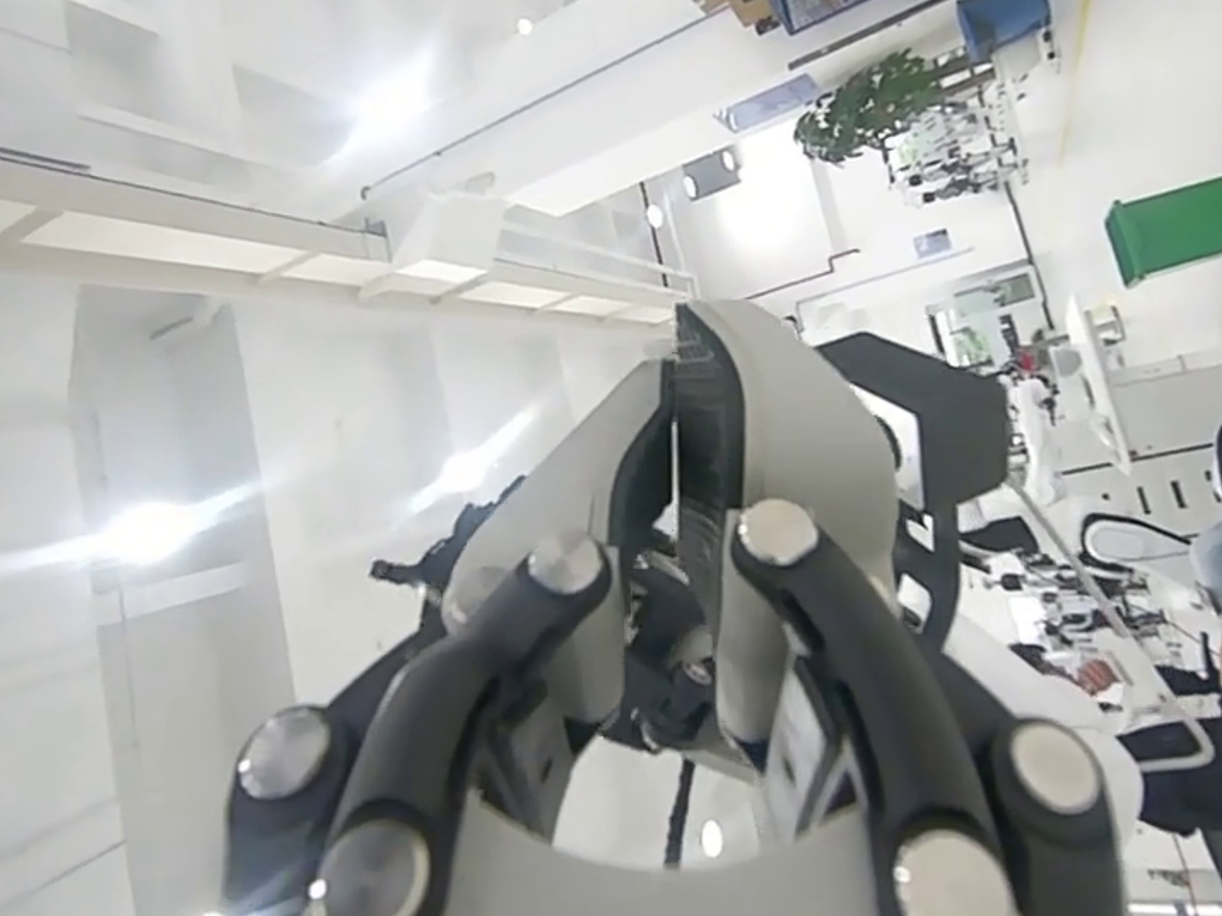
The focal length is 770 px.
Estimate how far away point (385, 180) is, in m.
6.128
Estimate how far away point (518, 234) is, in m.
6.694
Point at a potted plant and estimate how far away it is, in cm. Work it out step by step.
Location: (887, 91)
Edges: (807, 153), (932, 64)
Apparent size = sqrt((932 - 807)**2 + (153 - 64)**2) = 153 px
Physical size ~ 108.3 cm
Depth = focal length * physical size / apparent size = 770 * 108.3 / 153 = 545.0 cm
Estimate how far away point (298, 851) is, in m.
0.065
